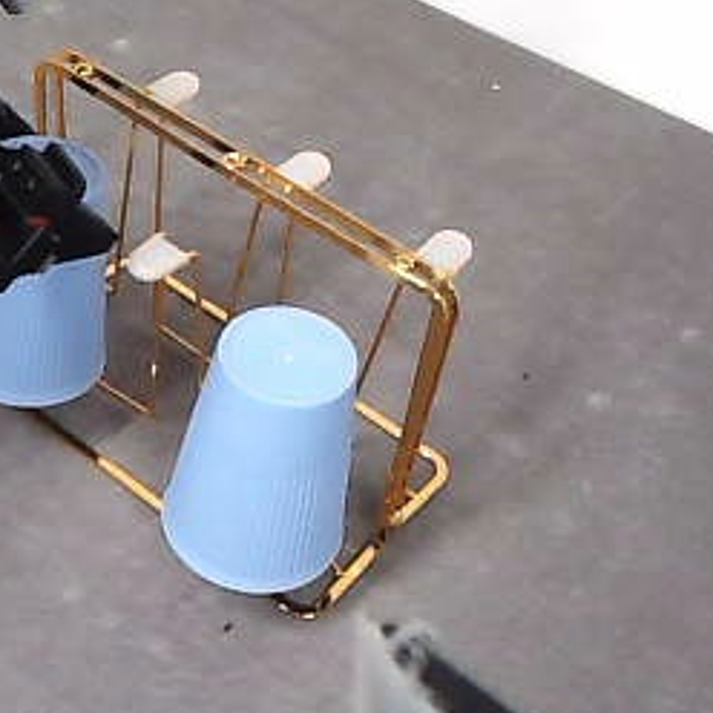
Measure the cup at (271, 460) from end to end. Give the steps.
True size ≈ 12.6 cm
Edge pixels: (229, 589), (320, 316)
Size in the image = √((320 - 229)² + (589 - 316)²) = 288 px
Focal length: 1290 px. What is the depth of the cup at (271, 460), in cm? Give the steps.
Distance from the camera = focal length · true size / size in the image = 1290 · 12.6 / 288 = 56.4 cm
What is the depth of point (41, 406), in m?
0.623
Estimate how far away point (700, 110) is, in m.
0.864
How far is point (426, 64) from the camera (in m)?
0.888
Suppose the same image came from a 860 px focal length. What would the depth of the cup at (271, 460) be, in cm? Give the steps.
Distance from the camera = focal length · true size / size in the image = 860 · 12.6 / 288 = 37.6 cm
